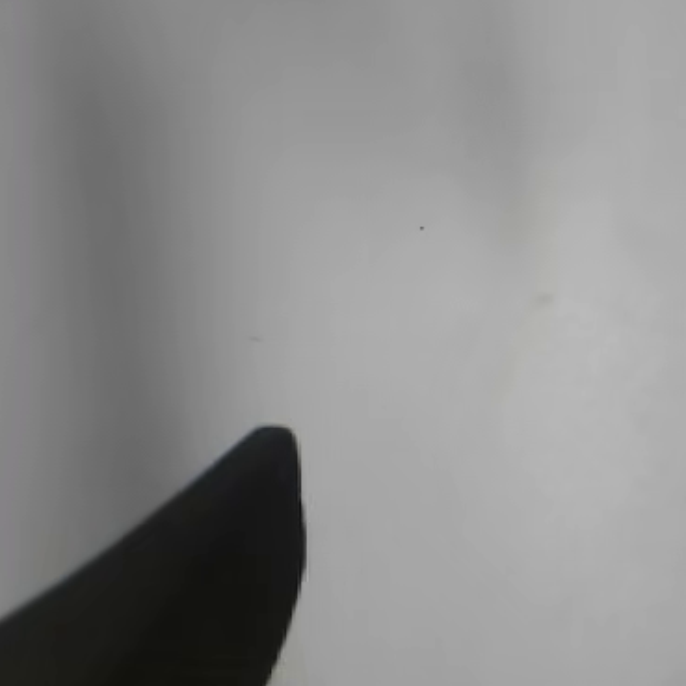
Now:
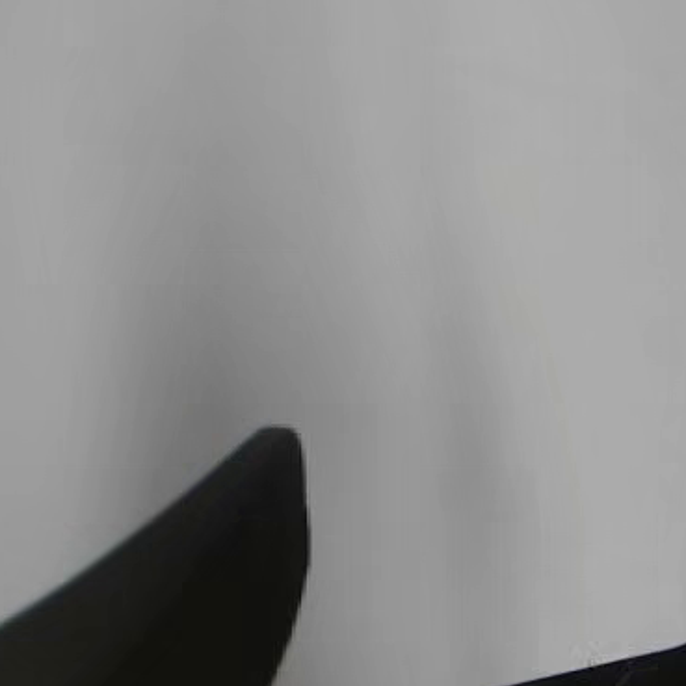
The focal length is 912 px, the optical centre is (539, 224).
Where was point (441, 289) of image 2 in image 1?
[351, 478]
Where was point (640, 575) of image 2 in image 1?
out of view
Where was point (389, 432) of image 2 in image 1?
[293, 653]
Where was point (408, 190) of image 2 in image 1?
[301, 346]
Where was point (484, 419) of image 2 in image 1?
[407, 634]
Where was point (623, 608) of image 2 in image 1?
out of view
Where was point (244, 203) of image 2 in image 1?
[75, 371]
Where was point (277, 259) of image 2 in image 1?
[131, 447]
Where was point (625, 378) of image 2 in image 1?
[579, 580]
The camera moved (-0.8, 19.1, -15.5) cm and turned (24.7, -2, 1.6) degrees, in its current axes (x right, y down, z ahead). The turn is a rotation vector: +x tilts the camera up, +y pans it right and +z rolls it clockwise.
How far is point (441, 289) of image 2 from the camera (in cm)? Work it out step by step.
Same point in image 1: (351, 478)
Lens distortion: small
With the camera's turn undone = (351, 478) rotated by (-24.7, 2, -1.6) degrees = (355, 999)
Shift in y = 999 − 289 = 710 px
Pixels from centre = 999 − 224 = 775 px
Depth = (focal length × move down − pixels from centre × move ahead) / shift = (912 × 19.1 − 775 × (-15.5)) / 710 = (17419.2 − (-12012.5)) / 710 = 29431.7 / 710 = 41.5 cm
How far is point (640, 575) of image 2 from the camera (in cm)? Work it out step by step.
Same point in image 1: out of view, so can't triangulate
Depth by eye ≈ 38.0 cm
